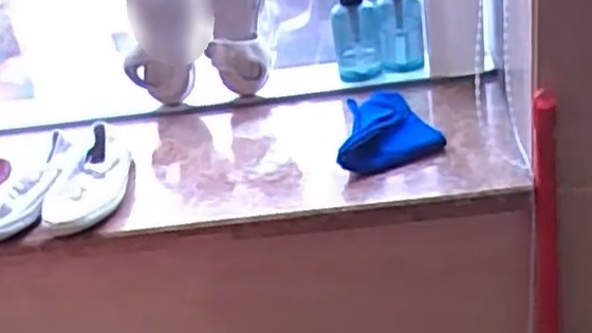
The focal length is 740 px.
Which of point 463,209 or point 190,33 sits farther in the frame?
point 190,33

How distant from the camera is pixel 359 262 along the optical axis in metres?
0.83

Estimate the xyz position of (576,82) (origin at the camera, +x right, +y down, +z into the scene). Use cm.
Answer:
(28.6, -8.5, 73.3)

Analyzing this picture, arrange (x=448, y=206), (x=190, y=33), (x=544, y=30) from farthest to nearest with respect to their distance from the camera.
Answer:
1. (x=190, y=33)
2. (x=448, y=206)
3. (x=544, y=30)

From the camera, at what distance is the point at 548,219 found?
0.81 metres

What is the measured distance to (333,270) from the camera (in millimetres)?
834

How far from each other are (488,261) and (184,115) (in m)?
0.44

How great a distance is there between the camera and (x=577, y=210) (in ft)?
2.69

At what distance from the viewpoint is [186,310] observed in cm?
86.2

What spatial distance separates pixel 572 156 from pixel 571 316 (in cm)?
21.3

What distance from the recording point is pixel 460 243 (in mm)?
796

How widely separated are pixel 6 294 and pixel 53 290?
0.203 feet

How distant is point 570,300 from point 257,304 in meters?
0.37

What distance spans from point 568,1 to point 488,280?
34.1 centimetres

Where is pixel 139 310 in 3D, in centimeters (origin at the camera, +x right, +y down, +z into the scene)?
(-17.5, 16.1, 85.3)

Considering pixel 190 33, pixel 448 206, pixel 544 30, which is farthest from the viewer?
pixel 190 33

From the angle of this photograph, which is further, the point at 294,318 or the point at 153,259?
the point at 294,318

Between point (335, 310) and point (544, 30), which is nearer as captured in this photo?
point (544, 30)

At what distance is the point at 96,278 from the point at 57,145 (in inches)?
6.65

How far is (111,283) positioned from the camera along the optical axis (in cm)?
82.3

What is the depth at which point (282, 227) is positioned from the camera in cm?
79.6

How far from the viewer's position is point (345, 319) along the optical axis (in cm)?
88.5

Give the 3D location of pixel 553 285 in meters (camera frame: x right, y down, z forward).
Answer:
(0.310, 0.144, 0.878)
